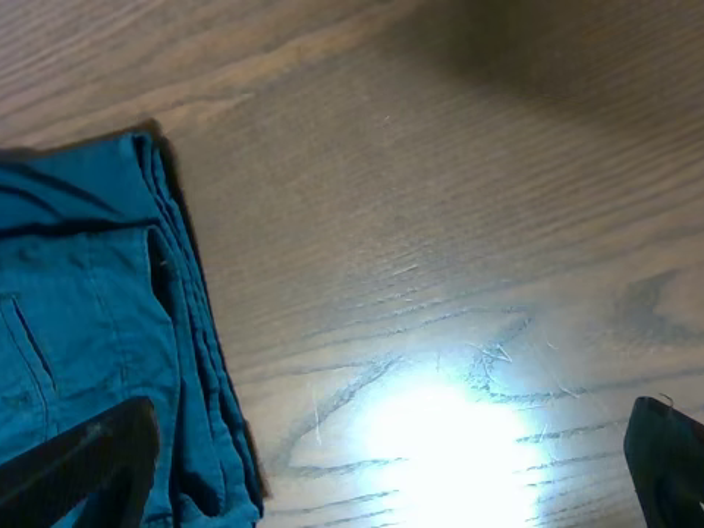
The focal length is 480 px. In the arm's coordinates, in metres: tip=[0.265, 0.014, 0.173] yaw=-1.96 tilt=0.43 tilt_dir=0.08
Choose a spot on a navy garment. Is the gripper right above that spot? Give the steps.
Navy garment: at (69, 329)
Spot straight below the gripper: (457, 305)
Gap right in the image ~ -0.267 m
Gap up in the image ~ -0.025 m
Image right, in the arm's axes = (cos(yaw), sin(yaw)) = (cos(-1.96), sin(-1.96)) = (-0.379, -0.925)
Image up, in the arm's axes = (-sin(yaw), cos(yaw)) = (0.925, -0.379)
Move = gap right * image right + gap up * image up = -0.267 * (-0.379, -0.925) + (-0.025) * (0.925, -0.379) = (0.078, 0.256) m
New position = tip + move = (0.265, 0.014) + (0.078, 0.256) = (0.343, 0.270) m
Distance to move = sqrt(0.078**2 + 0.256**2) = 0.268 m
Lined up (within 0.02 m)? 0.268 >= 0.02, so no
